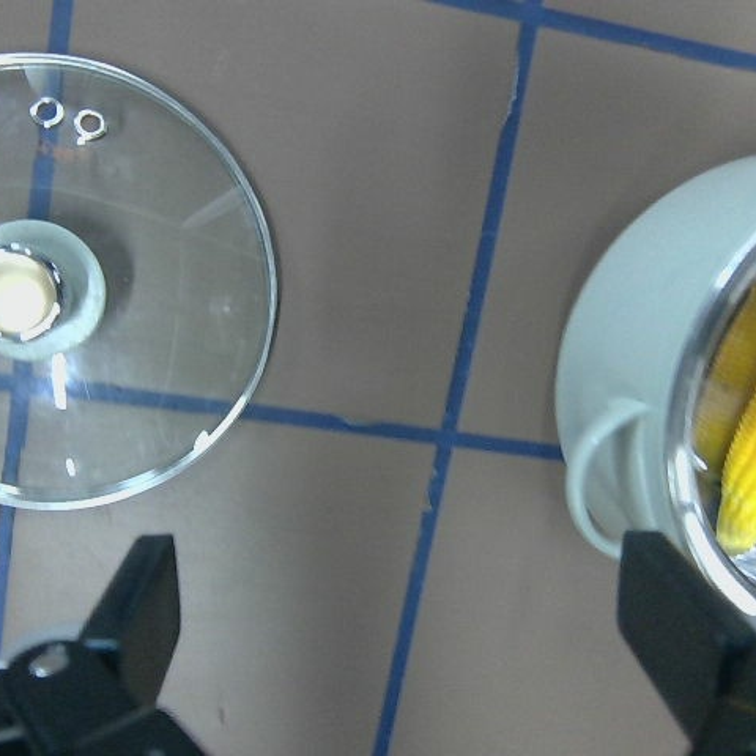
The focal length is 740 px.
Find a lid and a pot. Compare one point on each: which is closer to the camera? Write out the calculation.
Lid: at (142, 315), depth ≈ 39.8 cm
Pot: at (630, 363), depth ≈ 31.3 cm
Depths: 31.3 < 39.8
Answer: pot
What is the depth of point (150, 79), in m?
0.378
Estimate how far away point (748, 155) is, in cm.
41.6
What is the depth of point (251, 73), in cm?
38.2
